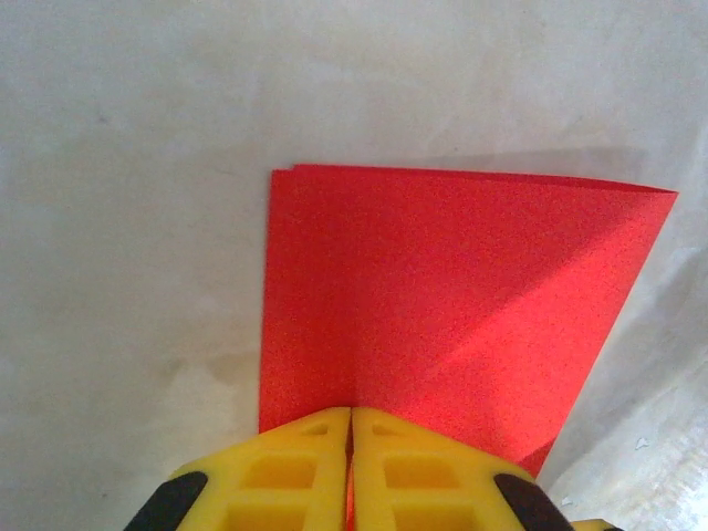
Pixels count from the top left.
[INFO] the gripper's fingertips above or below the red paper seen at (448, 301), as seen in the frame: Below.
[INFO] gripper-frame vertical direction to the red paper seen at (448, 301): Up.
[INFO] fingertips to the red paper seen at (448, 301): 3.4 centimeters.
